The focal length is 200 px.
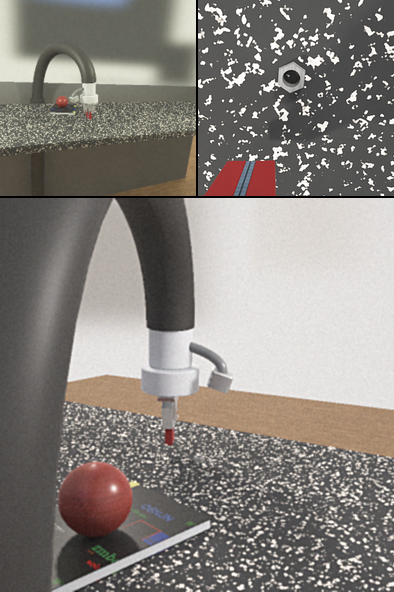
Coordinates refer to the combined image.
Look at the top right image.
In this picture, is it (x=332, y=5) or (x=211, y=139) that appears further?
(x=211, y=139)

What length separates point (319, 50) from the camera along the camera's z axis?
3.95 inches

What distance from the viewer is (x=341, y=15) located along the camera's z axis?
0.310 ft

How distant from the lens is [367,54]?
0.10 meters

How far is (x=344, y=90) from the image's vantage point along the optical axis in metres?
0.11

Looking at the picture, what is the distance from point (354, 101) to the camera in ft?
0.35

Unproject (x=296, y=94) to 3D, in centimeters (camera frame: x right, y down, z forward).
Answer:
(0.0, -0.2, 10.8)

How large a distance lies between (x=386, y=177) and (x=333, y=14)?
101mm

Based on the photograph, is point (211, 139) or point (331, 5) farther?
point (211, 139)

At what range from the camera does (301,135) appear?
11.6cm

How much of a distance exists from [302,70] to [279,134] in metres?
0.04

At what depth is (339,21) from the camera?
9.5cm

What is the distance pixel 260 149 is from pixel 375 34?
0.294ft

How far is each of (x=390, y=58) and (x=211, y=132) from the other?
106 mm

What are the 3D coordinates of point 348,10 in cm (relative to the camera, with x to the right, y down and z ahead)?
(2.5, -4.1, 9.3)

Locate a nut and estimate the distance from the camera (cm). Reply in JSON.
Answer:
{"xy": [289, 85], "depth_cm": 10.2}

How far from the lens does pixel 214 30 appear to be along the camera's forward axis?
0.10 meters
